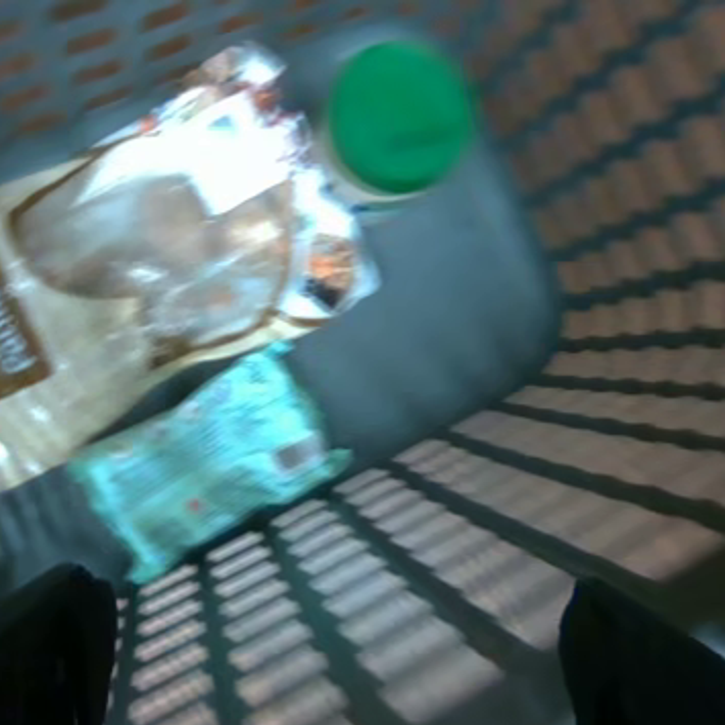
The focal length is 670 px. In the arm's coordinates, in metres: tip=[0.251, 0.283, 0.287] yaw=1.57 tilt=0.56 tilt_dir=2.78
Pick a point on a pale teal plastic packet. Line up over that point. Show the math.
Pale teal plastic packet: at (227, 458)
Where the gripper would land: (219, 464)
Gap right in the picture ≈ 0.004 m
Gap up in the picture ≈ 0.003 m
Picture right, in the arm's axes = (cos(yaw), sin(yaw)) = (cos(1.57), sin(1.57)) = (0.001, 1.000)
Picture up, in the arm's axes = (-sin(yaw), cos(yaw)) = (-1.000, 0.001)
Move = gap right × picture right + gap up × picture up = 0.004 × (0.001, 1.000) + 0.003 × (-1.000, 0.001) = (-0.003, 0.004) m
New position = tip + move = (0.251, 0.283) + (-0.003, 0.004) = (0.248, 0.287) m
Distance to move = √((-0.003)² + 0.004²) = 0.005 m
Lined up before moving (within 0.02 m)? 0.005 < 0.02, so yes
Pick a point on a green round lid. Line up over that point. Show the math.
Green round lid: at (399, 103)
Where the gripper would land: (219, 464)
Gap right in the picture ≈ 0.073 m
Gap up in the picture ≈ 0.170 m
Picture right, in the arm's axes = (cos(yaw), sin(yaw)) = (cos(1.57), sin(1.57)) = (0.001, 1.000)
Picture up, in the arm's axes = (-sin(yaw), cos(yaw)) = (-1.000, 0.001)
Move = gap right × picture right + gap up × picture up = 0.073 × (0.001, 1.000) + 0.170 × (-1.000, 0.001) = (-0.170, 0.073) m
New position = tip + move = (0.251, 0.283) + (-0.170, 0.073) = (0.081, 0.356) m
Distance to move = √((-0.170)² + 0.073²) = 0.185 m
Lined up before moving (within 0.02 m)? 0.185 ≥ 0.02, so no
